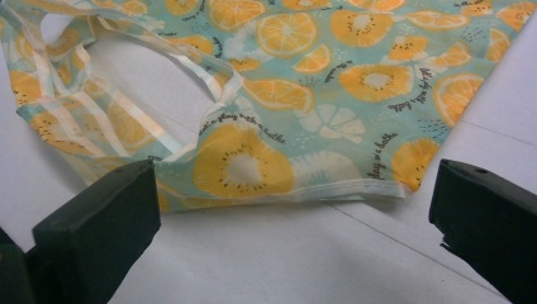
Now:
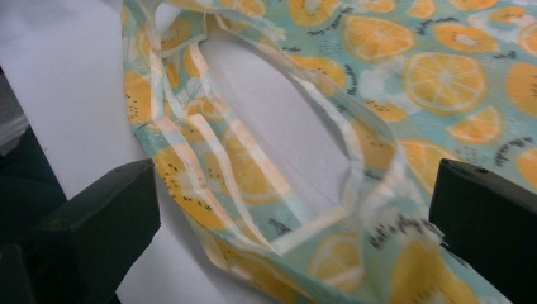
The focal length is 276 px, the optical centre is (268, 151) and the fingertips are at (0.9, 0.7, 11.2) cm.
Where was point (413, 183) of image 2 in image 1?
[245, 98]
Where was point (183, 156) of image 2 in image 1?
[57, 115]
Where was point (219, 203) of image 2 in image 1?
[95, 145]
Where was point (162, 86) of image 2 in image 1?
[52, 81]
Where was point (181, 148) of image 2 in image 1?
[57, 111]
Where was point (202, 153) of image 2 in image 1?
[79, 115]
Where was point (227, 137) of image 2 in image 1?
[110, 106]
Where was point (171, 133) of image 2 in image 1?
[49, 103]
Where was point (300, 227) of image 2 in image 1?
[172, 154]
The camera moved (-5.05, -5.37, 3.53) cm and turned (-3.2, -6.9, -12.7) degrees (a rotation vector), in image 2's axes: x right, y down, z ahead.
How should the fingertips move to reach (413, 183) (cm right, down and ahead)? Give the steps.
In image 1: (245, 98)
Lens distortion: small
With the camera's turn undone = (245, 98) rotated by (3.2, 6.9, 12.7) degrees = (292, 82)
Disparity in x = 292 - 413 = -121 px
Pixels from centre = 292 - 268 = 24 px
Depth = (focal length × move right - pixels from centre × move ahead) / disparity = (276 × (-5.05) - 24 × 3.53) / (-121) = (-1393.8 - 84.72) / (-121) = -1478.52 / (-121) = 12.2 cm
Right of the camera = (x - centre x) × depth / focal length = (413 - 268) × 12.2 / 276 = 6.4 cm
Down from the camera = (y - centre y) × depth / focal length = (183 - 151) × 12.2 / 276 = 1.4 cm
Offset = (right, down, depth) - fingertips = (6.4, 1.4, 12.2) - (0.9, 0.7, 11.2) = (5.5, 0.7, 1.0) cm
Would closing now pinch that exact spot? no
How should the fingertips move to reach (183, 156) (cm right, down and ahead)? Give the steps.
In image 1: (57, 115)
Lens distortion: small
With the camera's turn undone = (57, 115) rotated by (3.2, 6.9, 12.7) degrees = (116, 63)
Disparity in y = 63 - 156 = -93 px
Pixels from centre = 63 - 151 = -88 px
Depth = (focal length × move down - pixels from centre × move ahead) / disparity = (276 × (-5.37) - (-88) × 3.53) / (-93) = (-1482.12 - (-310.64)) / (-93) = -1171.48 / (-93) = 12.6 cm
Right of the camera = (x - centre x) × depth / focal length = (183 - 268) × 12.6 / 276 = -3.9 cm
Down from the camera = (y - centre y) × depth / focal length = (156 - 151) × 12.6 / 276 = 0.2 cm
Offset = (right, down, depth) - fingertips = (-3.9, 0.2, 12.6) - (0.9, 0.7, 11.2) = (-4.8, -0.5, 1.4) cm
Would closing now pinch that exact spot? maybe
